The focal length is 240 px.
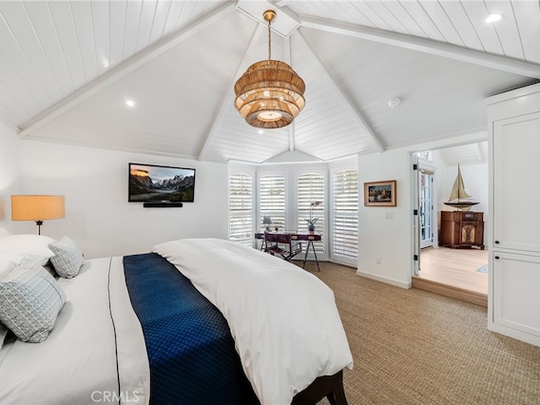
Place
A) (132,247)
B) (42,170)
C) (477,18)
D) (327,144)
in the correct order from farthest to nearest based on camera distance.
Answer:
(327,144), (132,247), (42,170), (477,18)

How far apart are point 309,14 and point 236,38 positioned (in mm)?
814

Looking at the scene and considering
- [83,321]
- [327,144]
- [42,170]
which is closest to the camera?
[83,321]

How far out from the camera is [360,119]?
346cm

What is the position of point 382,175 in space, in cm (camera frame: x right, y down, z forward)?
(193, -46, 412)

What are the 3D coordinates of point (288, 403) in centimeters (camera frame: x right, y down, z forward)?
(9, 95, 112)

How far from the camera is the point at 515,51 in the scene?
195 centimetres

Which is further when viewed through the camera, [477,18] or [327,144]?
[327,144]

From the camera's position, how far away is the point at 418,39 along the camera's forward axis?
2.15 meters

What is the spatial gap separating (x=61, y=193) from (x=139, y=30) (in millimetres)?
2530

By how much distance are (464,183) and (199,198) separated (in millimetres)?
6872

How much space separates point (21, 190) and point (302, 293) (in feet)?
12.3

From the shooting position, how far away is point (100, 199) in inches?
140

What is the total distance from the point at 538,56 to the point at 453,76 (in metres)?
0.66

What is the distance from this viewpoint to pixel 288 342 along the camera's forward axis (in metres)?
1.20

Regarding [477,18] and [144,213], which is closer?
[477,18]

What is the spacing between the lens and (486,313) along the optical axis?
9.37 feet

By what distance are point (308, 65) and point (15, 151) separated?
378 cm

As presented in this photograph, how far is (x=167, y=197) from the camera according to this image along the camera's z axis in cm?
412

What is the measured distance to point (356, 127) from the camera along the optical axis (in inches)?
150

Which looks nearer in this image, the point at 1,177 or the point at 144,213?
the point at 1,177

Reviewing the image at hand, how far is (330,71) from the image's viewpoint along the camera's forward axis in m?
2.99

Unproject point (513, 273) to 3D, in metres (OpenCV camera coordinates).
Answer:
(2.40, 0.70, 2.38)
